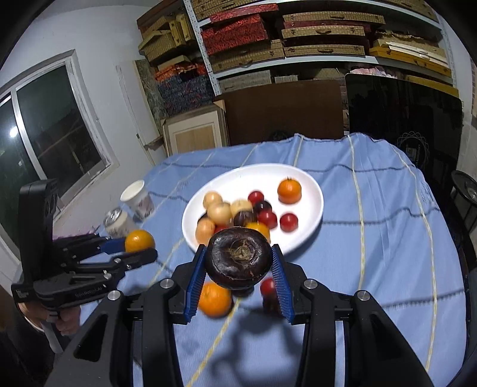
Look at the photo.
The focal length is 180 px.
**Question:** Would a small pan to the left move the paper cup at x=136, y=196 closer to the edge of the picture? Format: JSON
**Answer:** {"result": "no"}

**Question:** If this photo were turned upside down, would the paper cup show up to the right or left of the red tomato at x=289, y=221? Format: JSON
**Answer:** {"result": "right"}

**Question:** If I'm setting the paper cup down, will it need more room than the red tomato at x=289, y=221? Format: JSON
**Answer:** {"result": "yes"}

**Question:** Would a sleeve tailored to the red tomato at x=289, y=221 be too loose on the paper cup? Format: JSON
**Answer:** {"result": "no"}

